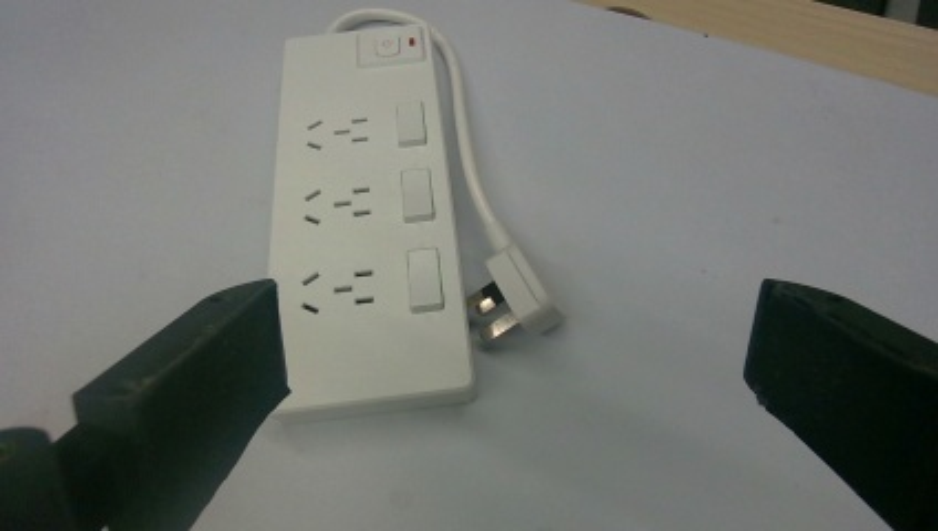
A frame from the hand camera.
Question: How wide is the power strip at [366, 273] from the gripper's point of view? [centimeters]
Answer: 8.3

